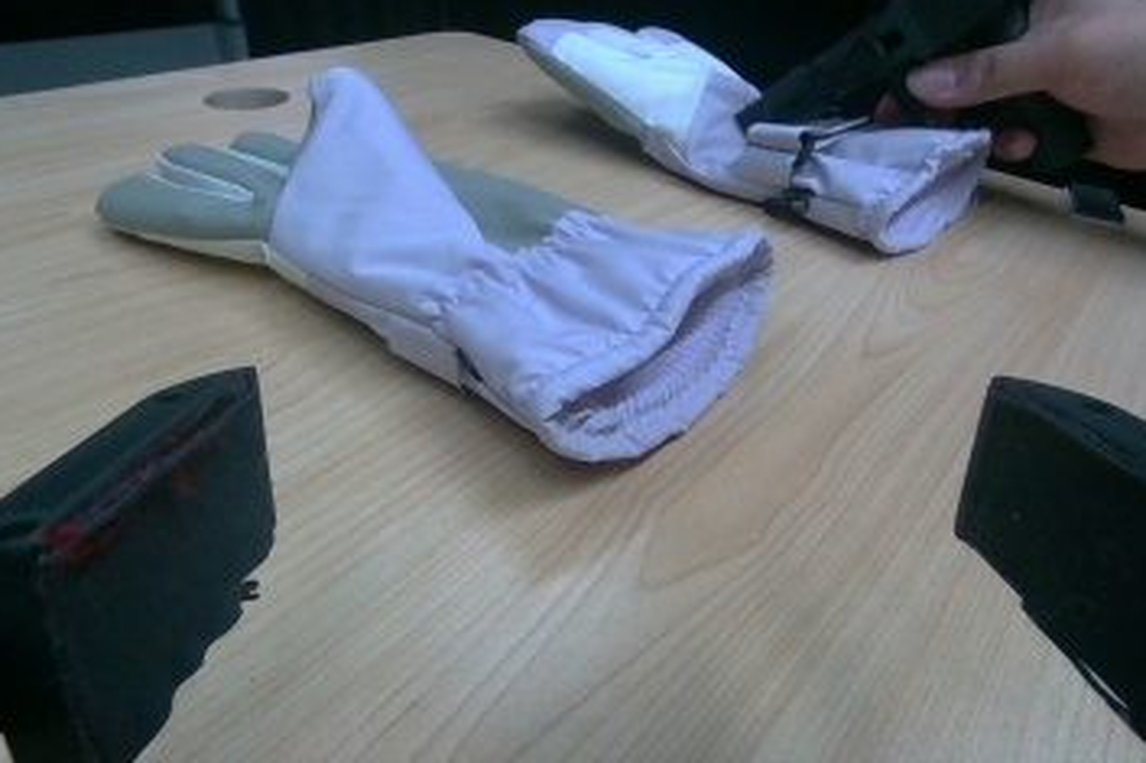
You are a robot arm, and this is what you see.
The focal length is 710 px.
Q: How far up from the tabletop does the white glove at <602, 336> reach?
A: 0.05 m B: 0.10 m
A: A
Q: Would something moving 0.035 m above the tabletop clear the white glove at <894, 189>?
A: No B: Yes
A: A
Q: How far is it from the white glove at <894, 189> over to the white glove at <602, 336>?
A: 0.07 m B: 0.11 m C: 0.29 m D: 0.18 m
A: D
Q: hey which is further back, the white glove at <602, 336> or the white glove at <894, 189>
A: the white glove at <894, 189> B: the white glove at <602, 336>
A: A
